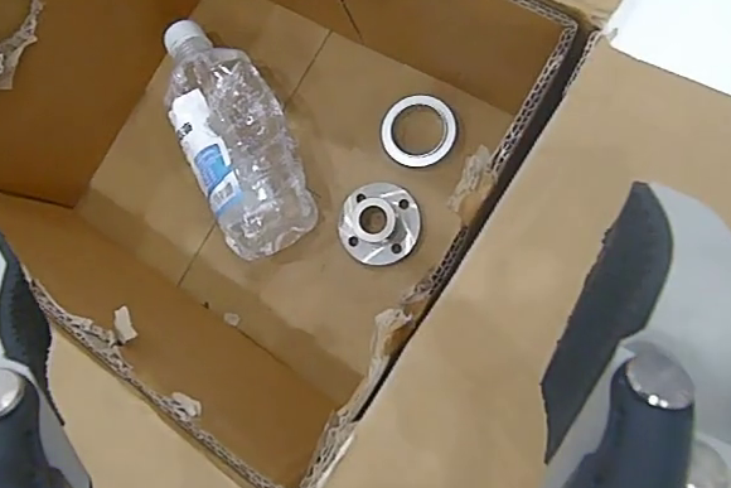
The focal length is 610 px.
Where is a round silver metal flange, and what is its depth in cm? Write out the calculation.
Location: (382, 223)
Edges: (339, 235), (420, 212)
Size in the image = √((420 − 339)² + (235 − 212)²) = 84 px
Real size ≈ 5.7 cm
Distance from the camera = focal length × real size / size in the image = 610 × 5.7 / 84 = 41.4 cm
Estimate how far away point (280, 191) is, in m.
0.397
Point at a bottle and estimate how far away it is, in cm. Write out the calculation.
Location: (224, 112)
Edges: (187, 156), (282, 111)
Size in the image = √((282 − 187)² + (156 − 111)²) = 105 px
Real size ≈ 7.0 cm
Distance from the camera = focal length × real size / size in the image = 610 × 7.0 / 105 = 40.7 cm
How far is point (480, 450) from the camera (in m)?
0.229
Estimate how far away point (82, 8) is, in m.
0.401
